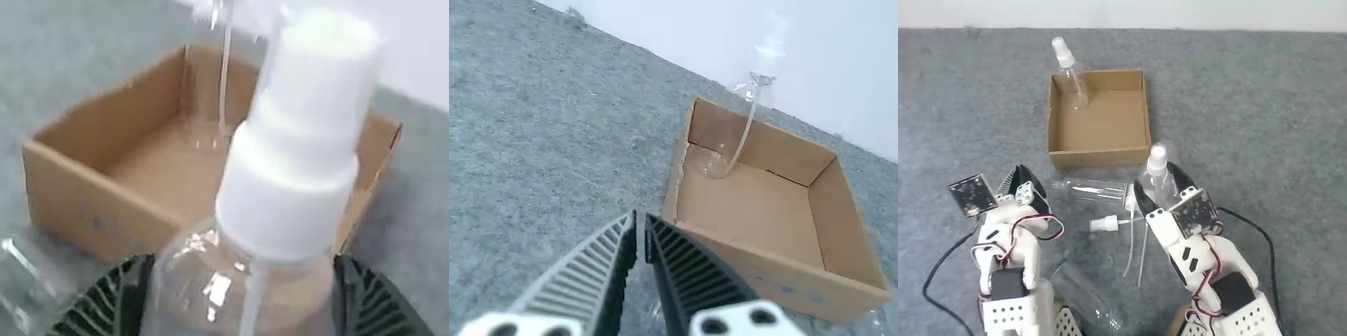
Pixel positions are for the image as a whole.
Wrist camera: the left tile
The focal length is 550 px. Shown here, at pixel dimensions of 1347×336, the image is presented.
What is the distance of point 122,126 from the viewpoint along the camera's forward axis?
34.1 centimetres

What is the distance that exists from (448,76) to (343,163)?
39.5 cm

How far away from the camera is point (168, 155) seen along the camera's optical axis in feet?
1.201

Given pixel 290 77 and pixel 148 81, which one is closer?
pixel 290 77

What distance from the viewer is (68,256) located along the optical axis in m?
0.281

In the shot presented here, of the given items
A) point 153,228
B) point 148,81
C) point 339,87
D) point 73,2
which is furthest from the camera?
point 73,2

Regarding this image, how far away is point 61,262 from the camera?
0.277m

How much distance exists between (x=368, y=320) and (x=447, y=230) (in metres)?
0.241

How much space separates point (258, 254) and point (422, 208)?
0.253m

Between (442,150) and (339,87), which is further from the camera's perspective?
(442,150)

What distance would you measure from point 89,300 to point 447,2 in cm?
40.6

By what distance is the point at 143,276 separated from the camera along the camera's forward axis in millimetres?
119

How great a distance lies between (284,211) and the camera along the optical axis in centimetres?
10.1

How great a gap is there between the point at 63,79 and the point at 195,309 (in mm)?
332

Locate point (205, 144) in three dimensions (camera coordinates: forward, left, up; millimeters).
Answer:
(377, 13, 16)

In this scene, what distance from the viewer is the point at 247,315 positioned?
0.372ft

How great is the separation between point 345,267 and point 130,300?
4.7 cm

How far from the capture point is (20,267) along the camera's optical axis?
0.273m

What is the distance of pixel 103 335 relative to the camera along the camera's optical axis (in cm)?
9.9

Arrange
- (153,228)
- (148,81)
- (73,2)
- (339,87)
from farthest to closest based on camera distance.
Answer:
(73,2), (148,81), (153,228), (339,87)

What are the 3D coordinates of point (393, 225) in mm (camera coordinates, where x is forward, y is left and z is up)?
(321, -97, -33)

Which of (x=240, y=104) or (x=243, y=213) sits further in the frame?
(x=240, y=104)

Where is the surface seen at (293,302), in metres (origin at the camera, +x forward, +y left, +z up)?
(0.114, -0.014, -0.027)
